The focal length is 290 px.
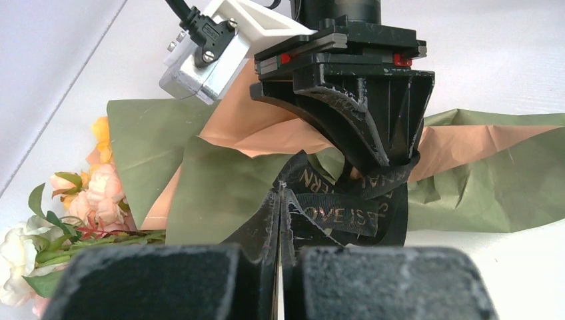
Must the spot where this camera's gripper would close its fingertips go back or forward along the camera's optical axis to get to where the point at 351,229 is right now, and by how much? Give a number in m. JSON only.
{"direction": "forward", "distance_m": 0.031}

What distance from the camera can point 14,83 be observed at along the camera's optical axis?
0.425 metres

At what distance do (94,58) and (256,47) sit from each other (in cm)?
48.0

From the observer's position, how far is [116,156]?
261 mm

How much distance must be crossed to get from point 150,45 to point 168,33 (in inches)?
1.43

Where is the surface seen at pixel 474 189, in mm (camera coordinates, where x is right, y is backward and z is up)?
(146, -217, -22)

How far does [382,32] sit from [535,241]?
0.751 ft

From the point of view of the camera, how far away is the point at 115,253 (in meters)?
0.034

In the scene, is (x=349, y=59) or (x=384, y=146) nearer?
(x=349, y=59)

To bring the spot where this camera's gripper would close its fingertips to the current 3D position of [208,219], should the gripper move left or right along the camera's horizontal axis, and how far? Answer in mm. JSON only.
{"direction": "left", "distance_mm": 60}

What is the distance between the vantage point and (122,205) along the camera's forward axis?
26.8 cm

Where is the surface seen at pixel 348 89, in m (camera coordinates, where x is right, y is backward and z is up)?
(0.036, -0.157, 0.039)

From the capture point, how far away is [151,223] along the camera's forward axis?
231 mm

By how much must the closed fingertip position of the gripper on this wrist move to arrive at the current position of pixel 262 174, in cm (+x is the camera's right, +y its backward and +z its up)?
(-1.7, -10.0, 0.6)

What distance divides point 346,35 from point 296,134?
0.292ft

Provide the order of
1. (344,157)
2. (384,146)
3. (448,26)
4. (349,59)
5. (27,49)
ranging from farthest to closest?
(27,49), (448,26), (344,157), (384,146), (349,59)

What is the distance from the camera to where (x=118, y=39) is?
499 mm

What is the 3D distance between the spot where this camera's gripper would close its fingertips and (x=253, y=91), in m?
0.075

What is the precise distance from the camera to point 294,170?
0.160 m

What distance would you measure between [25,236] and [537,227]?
416mm

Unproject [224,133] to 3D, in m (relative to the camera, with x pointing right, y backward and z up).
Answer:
(-0.051, -0.243, 0.024)

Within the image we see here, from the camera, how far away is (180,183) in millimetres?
235

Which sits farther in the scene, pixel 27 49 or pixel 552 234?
pixel 27 49

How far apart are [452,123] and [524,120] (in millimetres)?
66

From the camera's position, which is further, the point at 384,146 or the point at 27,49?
the point at 27,49

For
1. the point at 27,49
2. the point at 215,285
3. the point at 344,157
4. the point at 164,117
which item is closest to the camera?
the point at 215,285

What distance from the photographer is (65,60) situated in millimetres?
480
